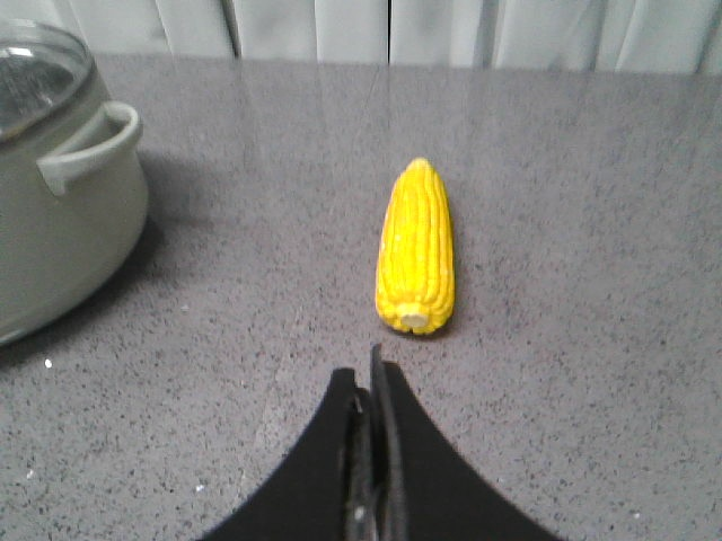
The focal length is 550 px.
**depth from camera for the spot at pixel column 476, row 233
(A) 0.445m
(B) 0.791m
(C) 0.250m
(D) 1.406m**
A

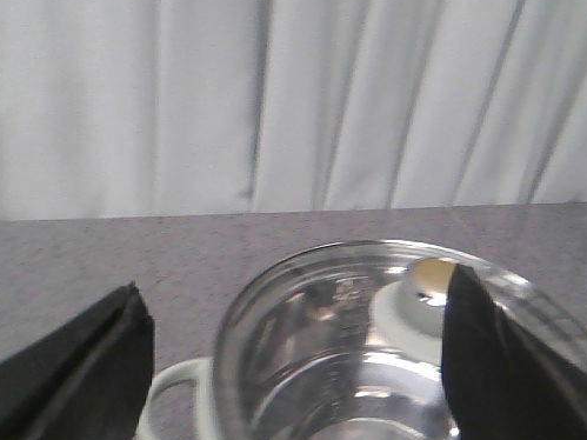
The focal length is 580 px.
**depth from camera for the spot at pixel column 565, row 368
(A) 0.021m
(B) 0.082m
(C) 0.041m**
B

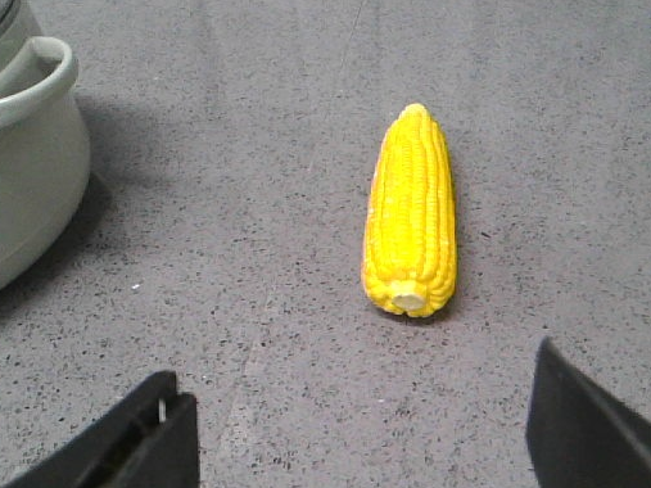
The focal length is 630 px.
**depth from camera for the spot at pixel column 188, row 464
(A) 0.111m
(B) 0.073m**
A

